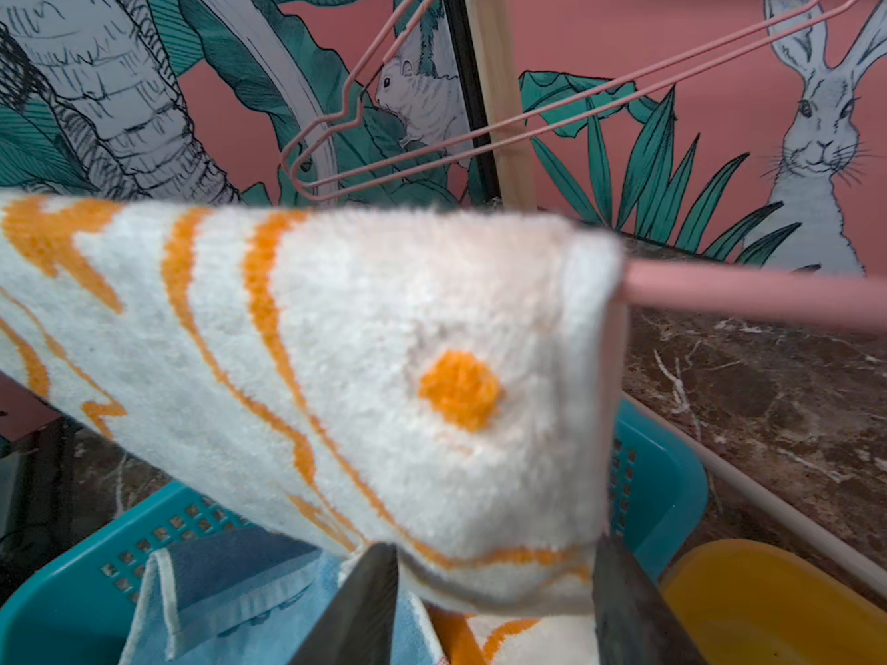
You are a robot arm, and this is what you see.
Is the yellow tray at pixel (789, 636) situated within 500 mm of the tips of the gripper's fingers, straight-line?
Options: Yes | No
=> Yes
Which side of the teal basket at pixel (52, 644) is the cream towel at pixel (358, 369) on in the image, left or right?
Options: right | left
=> right
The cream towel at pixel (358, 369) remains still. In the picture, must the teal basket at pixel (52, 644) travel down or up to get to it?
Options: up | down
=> up
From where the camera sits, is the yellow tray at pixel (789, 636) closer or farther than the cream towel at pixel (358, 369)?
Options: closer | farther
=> farther
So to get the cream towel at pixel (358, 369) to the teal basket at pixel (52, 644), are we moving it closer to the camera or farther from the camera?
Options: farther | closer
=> farther
